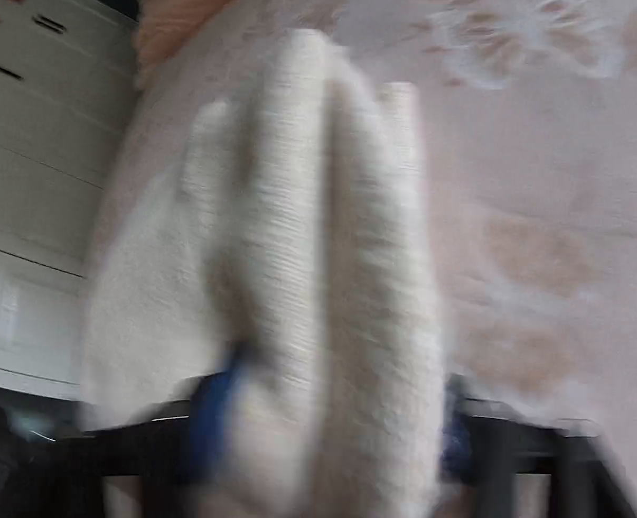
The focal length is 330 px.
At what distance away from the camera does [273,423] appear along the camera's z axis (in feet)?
0.297

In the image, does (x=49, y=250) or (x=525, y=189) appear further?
(x=49, y=250)

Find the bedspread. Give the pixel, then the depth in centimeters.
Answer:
[562, 174], 9.5 centimeters

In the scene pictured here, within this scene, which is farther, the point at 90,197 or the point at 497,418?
the point at 90,197

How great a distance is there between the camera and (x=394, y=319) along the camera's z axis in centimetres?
8.5

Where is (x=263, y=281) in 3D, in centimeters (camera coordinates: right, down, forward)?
(-1.7, 0.7, 9.8)

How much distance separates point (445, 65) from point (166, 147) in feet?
1.304

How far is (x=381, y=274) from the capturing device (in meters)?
0.090

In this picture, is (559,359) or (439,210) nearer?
(559,359)

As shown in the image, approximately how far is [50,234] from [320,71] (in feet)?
4.272

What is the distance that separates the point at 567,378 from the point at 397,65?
18.2 cm

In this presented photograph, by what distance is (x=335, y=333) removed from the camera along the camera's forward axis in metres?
0.095

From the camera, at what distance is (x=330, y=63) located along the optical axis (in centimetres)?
12.1

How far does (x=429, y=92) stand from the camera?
5.76 inches

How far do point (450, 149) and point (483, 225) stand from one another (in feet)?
0.133

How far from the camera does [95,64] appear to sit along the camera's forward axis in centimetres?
116.0

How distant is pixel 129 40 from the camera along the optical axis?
1338 millimetres

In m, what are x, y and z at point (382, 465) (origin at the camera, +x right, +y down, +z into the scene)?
(0.017, 0.054, 0.073)

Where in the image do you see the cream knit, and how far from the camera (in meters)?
(325, 255), 0.102 meters
